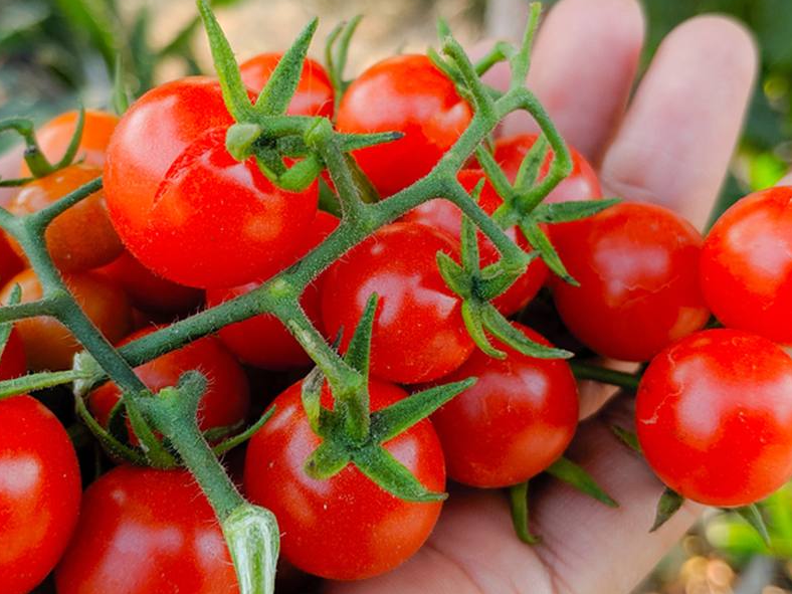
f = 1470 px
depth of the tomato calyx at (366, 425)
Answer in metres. 0.149 metres.
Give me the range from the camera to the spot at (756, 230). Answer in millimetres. 173 millimetres.
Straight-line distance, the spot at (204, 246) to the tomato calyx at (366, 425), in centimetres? 2.5 centimetres.
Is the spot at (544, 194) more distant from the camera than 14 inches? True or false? False.
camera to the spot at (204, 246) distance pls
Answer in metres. 0.152 metres.
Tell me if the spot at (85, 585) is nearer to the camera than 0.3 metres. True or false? True.
